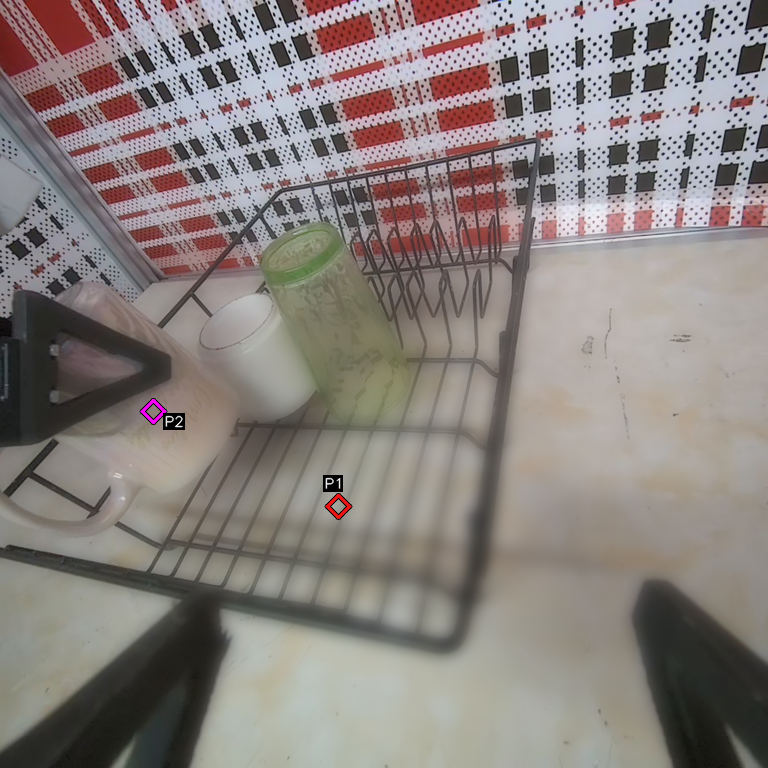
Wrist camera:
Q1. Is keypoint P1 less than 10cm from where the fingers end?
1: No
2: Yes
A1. 1

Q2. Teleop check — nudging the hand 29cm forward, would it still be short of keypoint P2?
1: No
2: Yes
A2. 1

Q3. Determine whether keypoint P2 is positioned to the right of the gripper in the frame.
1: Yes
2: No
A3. 2

